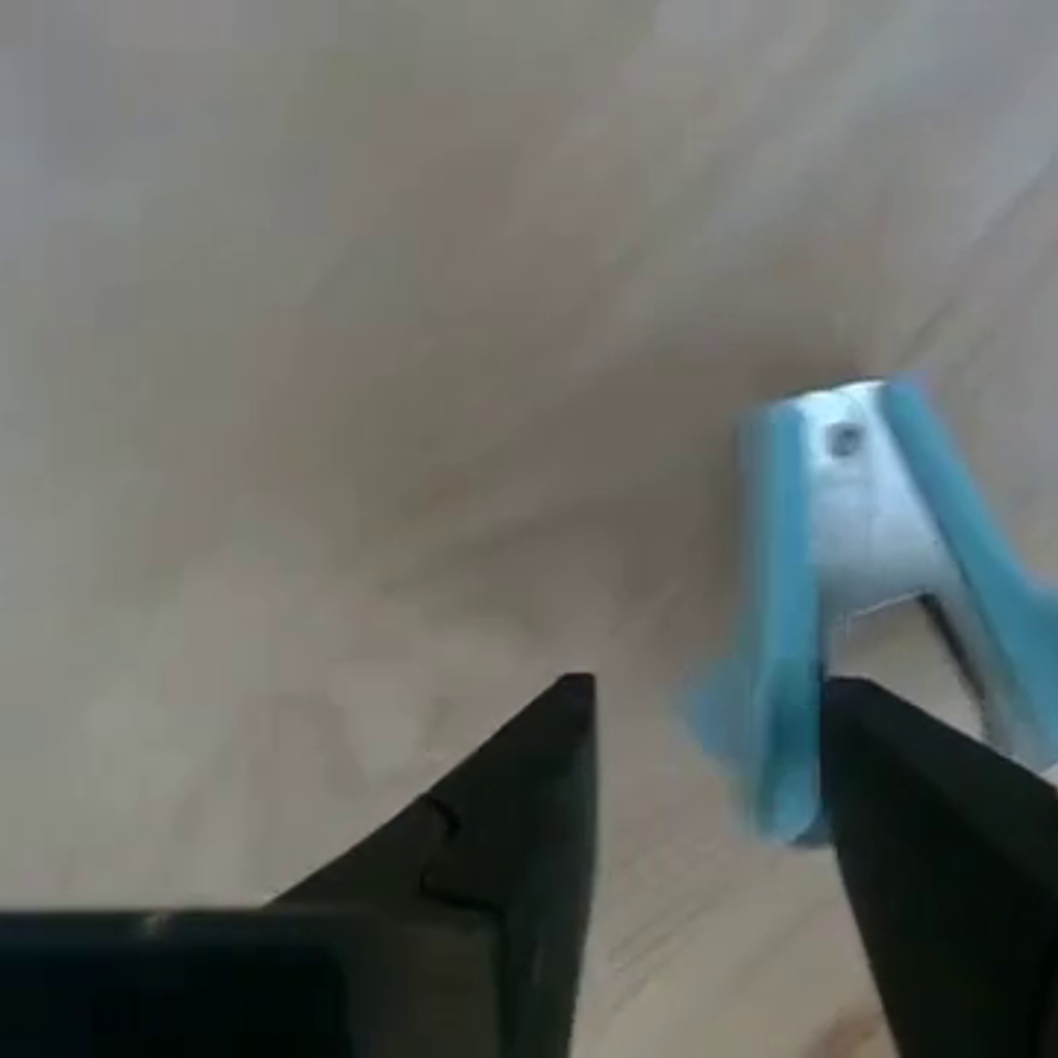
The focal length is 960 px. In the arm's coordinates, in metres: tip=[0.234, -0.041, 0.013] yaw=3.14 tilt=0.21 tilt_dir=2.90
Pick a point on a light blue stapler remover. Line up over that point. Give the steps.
Light blue stapler remover: at (874, 527)
Spot straight below the gripper: (657, 617)
Offset right in the picture ≈ 0.022 m
Offset up in the picture ≈ 0.017 m
Picture right, in the arm's axes = (cos(yaw), sin(yaw)) = (cos(3.14), sin(3.14)) = (-1.000, 0.002)
Picture up, in the arm's axes = (-sin(yaw), cos(yaw)) = (-0.002, -1.000)
Move = offset right · picture right + offset up · picture up = 0.022 · (-1.000, 0.002) + 0.017 · (-0.002, -1.000) = (-0.022, -0.017) m
New position = tip + move = (0.234, -0.041) + (-0.022, -0.017) = (0.212, -0.058) m
Distance to move = √((-0.022)² + (-0.017)²) = 0.028 m
Lined up before moving (within 0.02 m)? 0.028 ≥ 0.02, so no
